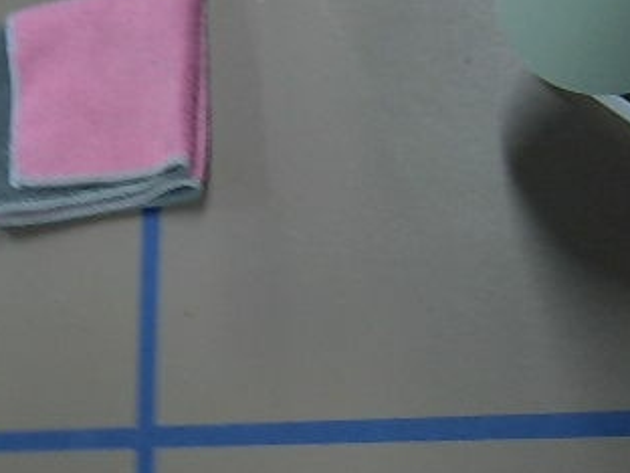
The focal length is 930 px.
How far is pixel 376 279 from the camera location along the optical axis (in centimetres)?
41.8

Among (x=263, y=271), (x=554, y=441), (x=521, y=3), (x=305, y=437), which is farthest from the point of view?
(x=263, y=271)

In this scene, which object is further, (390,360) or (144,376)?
(144,376)

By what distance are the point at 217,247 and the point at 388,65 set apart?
117mm

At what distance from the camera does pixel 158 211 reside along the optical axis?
45.8 cm

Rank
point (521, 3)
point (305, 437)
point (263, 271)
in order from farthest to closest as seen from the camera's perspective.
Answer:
point (263, 271), point (305, 437), point (521, 3)

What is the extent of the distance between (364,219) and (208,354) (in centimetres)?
9.5

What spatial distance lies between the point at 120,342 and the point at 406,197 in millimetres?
152

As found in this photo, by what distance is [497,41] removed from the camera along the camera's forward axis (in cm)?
43.7

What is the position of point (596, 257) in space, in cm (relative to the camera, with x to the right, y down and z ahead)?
(11.6, 0.9, 39.7)

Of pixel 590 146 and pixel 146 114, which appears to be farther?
pixel 146 114

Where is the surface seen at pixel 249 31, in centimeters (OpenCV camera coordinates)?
(-3.3, -10.2, 47.4)

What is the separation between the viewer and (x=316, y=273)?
427 millimetres

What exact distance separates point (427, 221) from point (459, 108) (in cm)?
5.4

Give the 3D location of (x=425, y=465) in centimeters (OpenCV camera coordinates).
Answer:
(4.6, 9.6, 39.0)

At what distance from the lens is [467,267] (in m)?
0.41

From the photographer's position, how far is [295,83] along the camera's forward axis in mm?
458

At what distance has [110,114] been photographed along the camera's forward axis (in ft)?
1.53

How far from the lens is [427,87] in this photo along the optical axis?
0.44m

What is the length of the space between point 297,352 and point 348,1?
174 millimetres

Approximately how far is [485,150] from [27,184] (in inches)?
8.90

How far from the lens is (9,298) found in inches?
18.37

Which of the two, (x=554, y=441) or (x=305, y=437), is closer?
(x=554, y=441)
